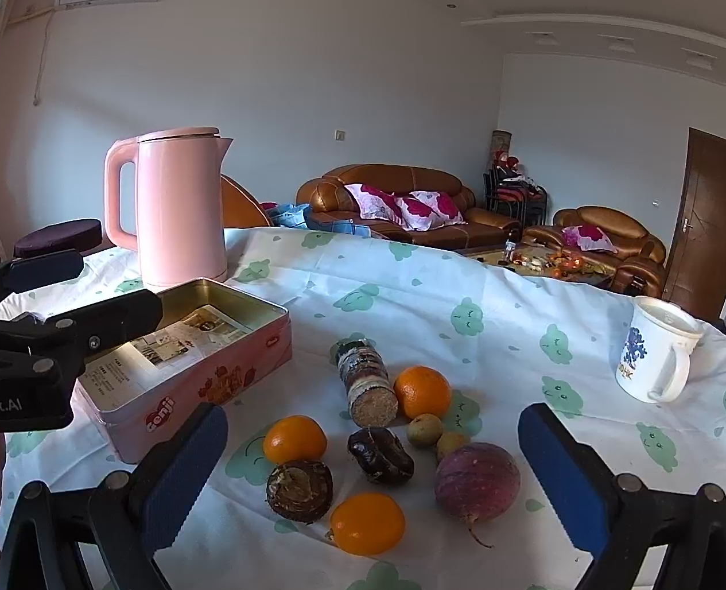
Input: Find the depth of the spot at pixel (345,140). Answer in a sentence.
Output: The spot at pixel (345,140) appears at a camera distance of 2.928 m.
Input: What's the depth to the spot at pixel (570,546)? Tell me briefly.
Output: The depth of the spot at pixel (570,546) is 0.148 m.
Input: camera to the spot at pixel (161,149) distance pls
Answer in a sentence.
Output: The camera sees the spot at pixel (161,149) at a depth of 0.374 m.
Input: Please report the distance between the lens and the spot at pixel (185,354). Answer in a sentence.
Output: From the viewpoint of this photo, the spot at pixel (185,354) is 0.315 m away.
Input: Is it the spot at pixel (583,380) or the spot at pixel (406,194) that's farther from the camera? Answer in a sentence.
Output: Of the spot at pixel (583,380) and the spot at pixel (406,194), the one farther from the camera is the spot at pixel (406,194).
